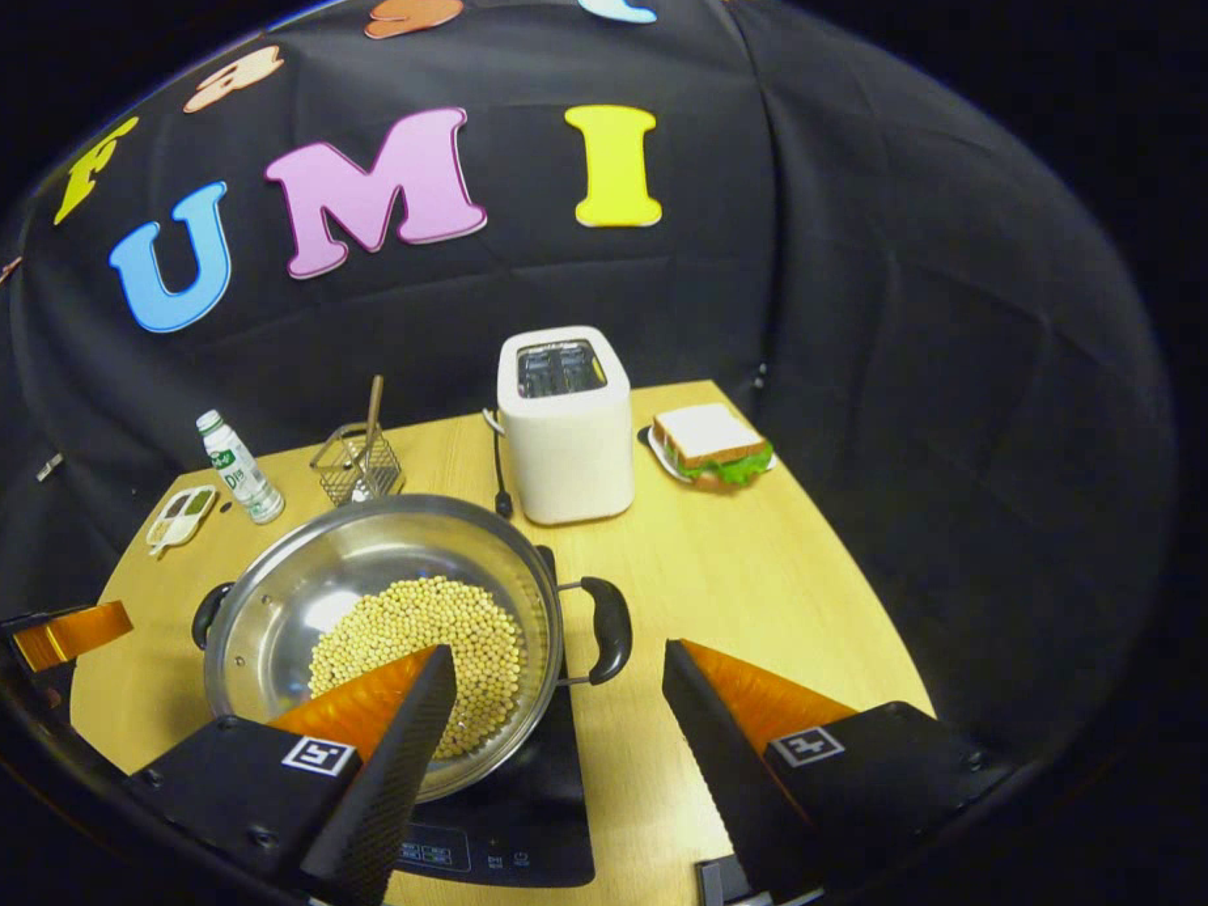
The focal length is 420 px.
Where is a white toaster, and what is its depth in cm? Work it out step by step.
Position in the image: (566, 392)
Edge pixels: (504, 432), (630, 416)
Size in pixels = sqrt((630 - 504)**2 + (432 - 416)**2) = 127 px
Actual size ~ 11.5 cm
Distance from the camera = focal length * actual size / size in pixels = 420 * 11.5 / 127 = 38.0 cm
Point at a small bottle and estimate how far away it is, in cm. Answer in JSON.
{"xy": [228, 454], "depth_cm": 45.9}
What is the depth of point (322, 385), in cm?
74.0
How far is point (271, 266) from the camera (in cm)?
54.8
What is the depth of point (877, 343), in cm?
58.2
